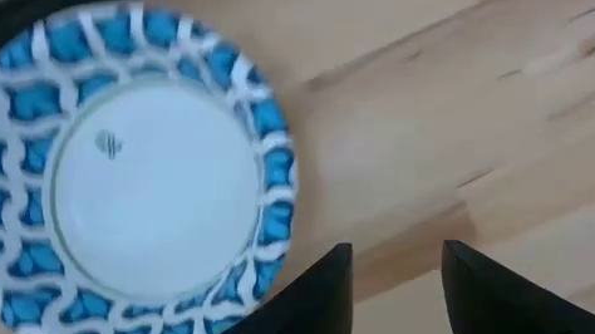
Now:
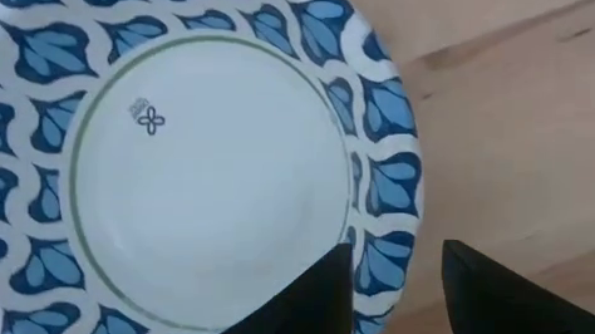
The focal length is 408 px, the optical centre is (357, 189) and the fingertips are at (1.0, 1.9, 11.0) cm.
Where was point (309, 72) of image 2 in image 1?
[220, 101]
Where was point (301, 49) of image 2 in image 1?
[212, 86]
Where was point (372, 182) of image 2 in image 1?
[263, 170]
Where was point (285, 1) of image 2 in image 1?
[195, 53]
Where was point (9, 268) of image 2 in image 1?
[6, 259]
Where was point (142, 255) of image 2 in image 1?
[109, 248]
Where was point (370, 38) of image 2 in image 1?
[252, 73]
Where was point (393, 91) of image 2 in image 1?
[270, 106]
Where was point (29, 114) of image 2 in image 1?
[18, 146]
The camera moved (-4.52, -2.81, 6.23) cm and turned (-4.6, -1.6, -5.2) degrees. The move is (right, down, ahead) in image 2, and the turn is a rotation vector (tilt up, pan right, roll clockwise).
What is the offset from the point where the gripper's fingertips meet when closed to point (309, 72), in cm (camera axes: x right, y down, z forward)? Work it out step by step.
Match in image 1: (220, 101)
Lens distortion: small
Without the rotation = (220, 101) rotated by (4.6, 1.6, 5.2) degrees = (240, 55)
Shift in x = 240 − 309 = -69 px
Pixels from centre = 240 − 357 = -117 px
Depth = (focal length × move right − pixels from centre × move ahead) / shift = (408 × (-4.52) − (-117) × 6.23) / (-69) = (-1844.16 − (-728.91)) / (-69) = -1115.25 / (-69) = 16.2 cm
Right of the camera = (x − centre x) × depth / focal length = (309 − 357) × 16.2 / 408 = -1.9 cm
Down from the camera = (y − centre y) × depth / focal length = (72 − 189) × 16.2 / 408 = -4.6 cm
Offset = (right, down, depth) − fingertips = (-1.9, -4.6, 16.2) − (1.0, 1.9, 11.0) = (-2.9, -6.5, 5.2) cm
Between the fingers? no
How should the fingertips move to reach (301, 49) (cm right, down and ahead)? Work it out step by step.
Match in image 1: (212, 86)
Lens distortion: small
Without the rotation = (212, 86) rotated by (4.6, 1.6, 5.2) degrees = (233, 39)
Shift in x = 233 − 301 = -68 px
Pixels from centre = 233 − 357 = -124 px
Depth = (focal length × move right − pixels from centre × move ahead) / shift = (408 × (-4.52) − (-124) × 6.23) / (-68) = (-1844.16 − (-772.52)) / (-68) = -1071.64 / (-68) = 15.8 cm
Right of the camera = (x − centre x) × depth / focal length = (301 − 357) × 15.8 / 408 = -2.2 cm
Down from the camera = (y − centre y) × depth / focal length = (49 − 189) × 15.8 / 408 = -5.4 cm
Offset = (right, down, depth) − fingertips = (-2.2, -5.4, 15.8) − (1.0, 1.9, 11.0) = (-3.2, -7.3, 4.8) cm
Between the fingers? no
